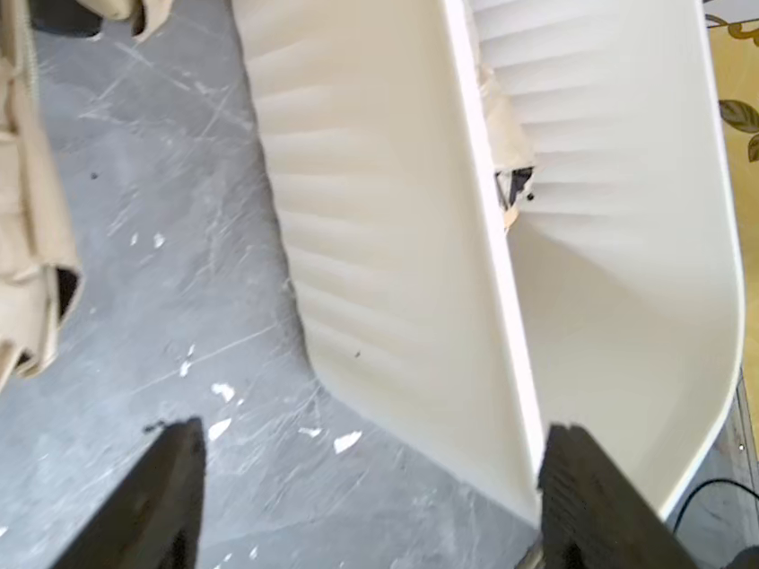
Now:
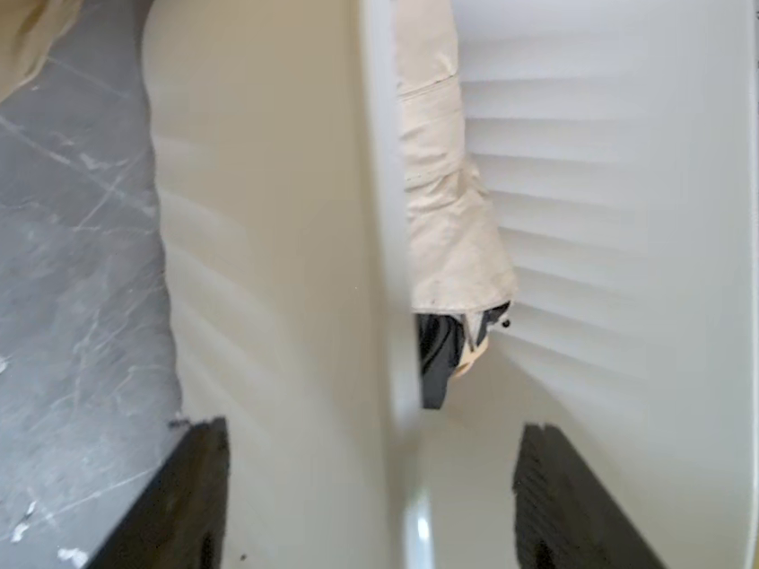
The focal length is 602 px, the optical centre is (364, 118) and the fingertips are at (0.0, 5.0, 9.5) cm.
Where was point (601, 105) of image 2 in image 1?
[582, 5]
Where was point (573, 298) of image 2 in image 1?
[579, 166]
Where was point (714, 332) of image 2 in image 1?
[691, 162]
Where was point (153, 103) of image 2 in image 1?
[245, 39]
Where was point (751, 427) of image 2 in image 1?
[730, 243]
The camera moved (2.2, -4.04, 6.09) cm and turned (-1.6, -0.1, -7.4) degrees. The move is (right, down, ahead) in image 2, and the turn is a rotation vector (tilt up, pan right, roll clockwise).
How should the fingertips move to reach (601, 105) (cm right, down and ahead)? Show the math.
In image 1: (582, 5)
Lens distortion: small, but non-square pixels can throw off triangulation
Estimated depth ≈ 22.8 cm
Right of the camera = (x - centre x) × depth / focal length = (601 - 364) × 22.8 / 602 = 9.0 cm
Down from the camera = (y - centre y) × depth / focal length = (105 - 118) × 22.8 / 602 = -0.5 cm
Offset = (right, down, depth) - fingertips = (9.0, -0.5, 22.8) - (0.0, 5.0, 9.5) = (9.0, -5.5, 13.3) cm
If I closed now, would that point be between the fingertips? no
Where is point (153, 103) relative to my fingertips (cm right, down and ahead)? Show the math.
In image 1: (245, 39)
Lens distortion: small
With the camera's turn undone = (245, 39) rotated by (1.6, 0.1, 7.4) degrees = (258, 7)
Parallax in x = 258 - 153 = 105 px
Pixels from centre = 258 - 364 = -106 px
Depth = (focal length × move right - pixels from centre × move ahead) / parallax = (602 × 2.2 - (-106) × 6.09) / 105 = (1324.4 - (-645.54)) / 105 = 1969.94 / 105 = 18.8 cm
Right of the camera = (x - centre x) × depth / focal length = (153 - 364) × 18.8 / 602 = -6.6 cm
Down from the camera = (y - centre y) × depth / focal length = (103 - 118) × 18.8 / 602 = -0.5 cm
Offset = (right, down, depth) - fingertips = (-6.6, -0.5, 18.8) - (0.0, 5.0, 9.5) = (-6.6, -5.5, 9.3) cm
If I closed now, would that point be between the fingertips? no
